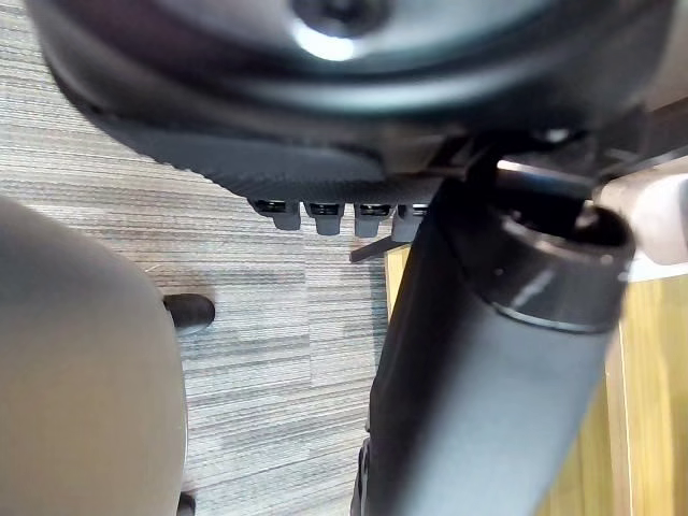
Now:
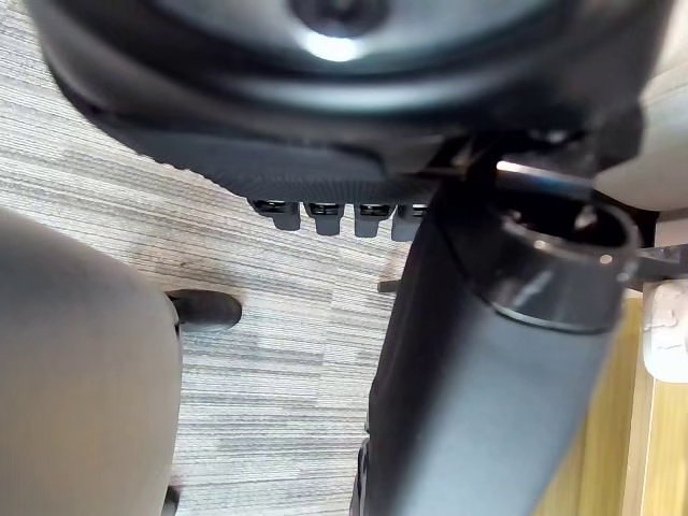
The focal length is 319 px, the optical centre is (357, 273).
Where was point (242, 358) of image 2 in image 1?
[226, 355]
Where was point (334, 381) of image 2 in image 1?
[325, 358]
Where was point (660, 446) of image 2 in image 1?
[632, 345]
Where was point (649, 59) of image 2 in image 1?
on the gripper
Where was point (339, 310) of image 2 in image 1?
[315, 288]
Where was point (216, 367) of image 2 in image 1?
[202, 369]
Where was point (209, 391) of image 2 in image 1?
[200, 394]
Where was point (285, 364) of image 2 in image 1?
[272, 352]
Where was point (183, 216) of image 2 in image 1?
[129, 225]
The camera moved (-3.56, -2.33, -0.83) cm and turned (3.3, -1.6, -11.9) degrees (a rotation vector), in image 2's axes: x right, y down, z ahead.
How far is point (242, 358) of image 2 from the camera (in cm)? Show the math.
In image 1: (226, 355)
Lens distortion: small
Corrected for the turn = (226, 355) rotated by (-3.3, 1.6, 11.9) degrees = (219, 346)
Parallax in x = 219 - 242 = -23 px
Pixels from centre = 219 - 357 = -138 px
Depth = (focal length * move right - pixels from centre * move ahead) / parallax = (319 * (-3.56) - (-138) * (-0.83)) / (-23) = (-1135.64 - 114.54) / (-23) = -1250.18 / (-23) = 54.4 cm
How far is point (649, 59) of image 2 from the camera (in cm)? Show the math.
In image 1: it moves with the camera, so can't triangulate
Estimated depth ≈ 3.9 cm
